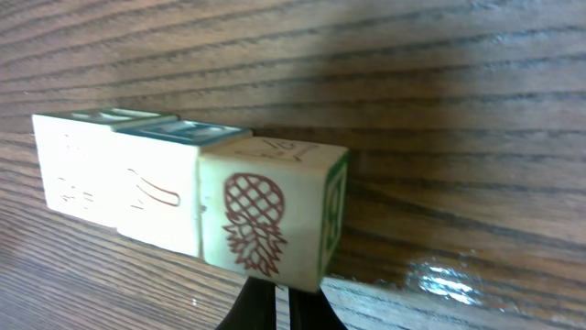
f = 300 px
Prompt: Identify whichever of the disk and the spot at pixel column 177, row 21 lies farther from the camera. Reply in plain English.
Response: I'd need a view that shows the disk, and this one doesn't.

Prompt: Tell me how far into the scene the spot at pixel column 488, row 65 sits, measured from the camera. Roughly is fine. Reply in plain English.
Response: The depth is 7 centimeters.

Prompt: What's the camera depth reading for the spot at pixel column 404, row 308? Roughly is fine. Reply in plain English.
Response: 9 centimeters.

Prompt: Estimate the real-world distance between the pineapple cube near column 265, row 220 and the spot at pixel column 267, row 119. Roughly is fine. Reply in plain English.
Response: Around 4 centimeters, point to point.

